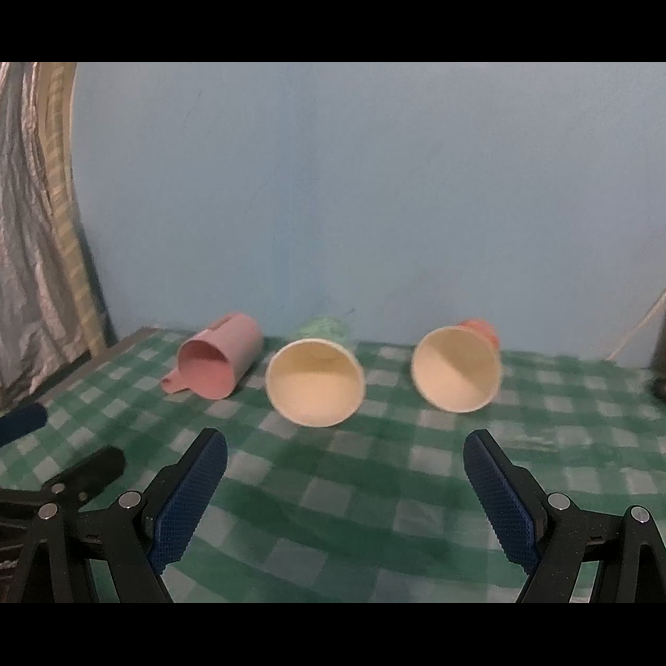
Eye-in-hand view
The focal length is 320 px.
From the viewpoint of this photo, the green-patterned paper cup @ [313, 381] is 328 mm away.
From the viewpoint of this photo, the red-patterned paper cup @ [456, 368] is 349 mm away.
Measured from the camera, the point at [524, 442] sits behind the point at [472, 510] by 53 mm.
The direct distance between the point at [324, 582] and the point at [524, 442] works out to 203 mm.
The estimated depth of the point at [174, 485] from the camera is 74 mm.
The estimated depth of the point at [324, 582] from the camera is 149 mm.
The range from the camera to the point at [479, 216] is 327 mm.
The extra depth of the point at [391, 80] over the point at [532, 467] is 76 mm.
